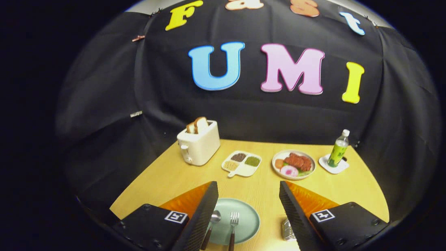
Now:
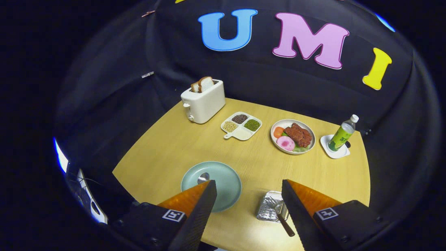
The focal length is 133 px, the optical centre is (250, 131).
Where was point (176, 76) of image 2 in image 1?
[166, 118]
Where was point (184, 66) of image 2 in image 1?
[174, 107]
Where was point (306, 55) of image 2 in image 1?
[291, 86]
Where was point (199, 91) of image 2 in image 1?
[195, 132]
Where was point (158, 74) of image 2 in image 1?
[146, 115]
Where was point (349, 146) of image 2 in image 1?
[346, 160]
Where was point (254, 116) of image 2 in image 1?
[252, 153]
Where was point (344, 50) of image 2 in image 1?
[322, 73]
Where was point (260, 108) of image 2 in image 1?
[255, 145]
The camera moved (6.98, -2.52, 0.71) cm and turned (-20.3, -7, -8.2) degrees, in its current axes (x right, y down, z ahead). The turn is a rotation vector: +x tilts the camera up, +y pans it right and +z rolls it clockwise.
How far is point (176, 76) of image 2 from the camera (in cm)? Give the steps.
Same point in image 1: (166, 118)
Lens distortion: too large to triangulate
Depth: about 75.2 cm
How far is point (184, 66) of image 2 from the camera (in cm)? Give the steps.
Same point in image 1: (174, 107)
Lens distortion: too large to triangulate
Depth: about 68.6 cm
